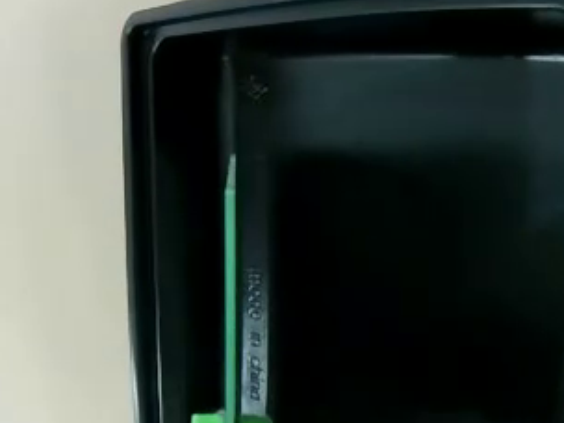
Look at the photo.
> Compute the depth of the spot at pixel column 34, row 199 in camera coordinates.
12.4 inches
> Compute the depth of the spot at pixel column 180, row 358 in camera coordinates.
7.9 inches
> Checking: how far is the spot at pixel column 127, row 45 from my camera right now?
7.1 inches
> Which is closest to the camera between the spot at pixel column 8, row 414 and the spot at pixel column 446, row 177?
The spot at pixel column 446, row 177
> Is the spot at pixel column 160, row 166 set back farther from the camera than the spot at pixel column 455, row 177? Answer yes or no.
Yes
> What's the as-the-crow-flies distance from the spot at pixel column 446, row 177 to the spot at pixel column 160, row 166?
3.2 inches
